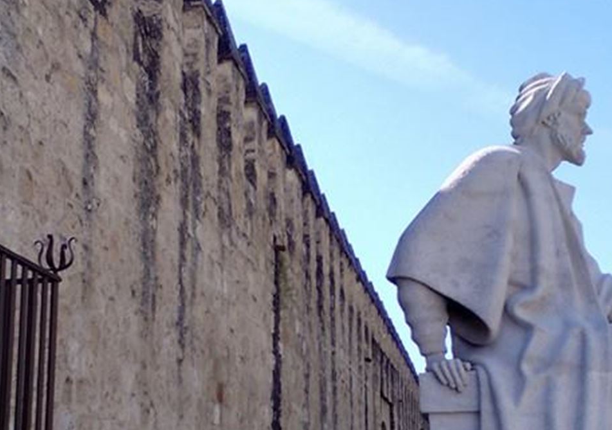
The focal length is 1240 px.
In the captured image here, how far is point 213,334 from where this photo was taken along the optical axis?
30.0ft

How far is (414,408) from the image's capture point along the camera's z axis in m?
29.8

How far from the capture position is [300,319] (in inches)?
523

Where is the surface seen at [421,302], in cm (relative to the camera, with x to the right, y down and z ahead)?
(47, 35, 501)

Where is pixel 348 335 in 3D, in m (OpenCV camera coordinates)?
(0.60, 1.70, 17.54)

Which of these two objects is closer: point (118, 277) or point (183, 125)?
point (118, 277)

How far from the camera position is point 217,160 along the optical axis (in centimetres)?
962

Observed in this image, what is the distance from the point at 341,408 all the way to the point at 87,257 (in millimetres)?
10125

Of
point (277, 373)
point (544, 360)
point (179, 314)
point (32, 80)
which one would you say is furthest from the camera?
point (277, 373)

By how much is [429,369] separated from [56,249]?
2.17 metres

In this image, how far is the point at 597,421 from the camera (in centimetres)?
481

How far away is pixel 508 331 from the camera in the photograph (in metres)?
5.04

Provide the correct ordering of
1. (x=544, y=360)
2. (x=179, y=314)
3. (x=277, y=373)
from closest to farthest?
(x=544, y=360) → (x=179, y=314) → (x=277, y=373)

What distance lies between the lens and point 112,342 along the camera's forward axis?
6.86 metres

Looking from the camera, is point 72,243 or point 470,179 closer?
point 470,179

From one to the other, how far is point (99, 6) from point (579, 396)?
367 centimetres

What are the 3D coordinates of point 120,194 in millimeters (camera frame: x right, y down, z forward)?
(-1069, -118, 7144)

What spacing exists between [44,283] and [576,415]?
84.7 inches

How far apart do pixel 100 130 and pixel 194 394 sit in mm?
2377

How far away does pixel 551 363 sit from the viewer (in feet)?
16.1

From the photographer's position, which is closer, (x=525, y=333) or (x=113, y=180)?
(x=525, y=333)

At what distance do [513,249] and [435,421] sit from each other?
0.78 m

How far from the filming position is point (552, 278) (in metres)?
5.09
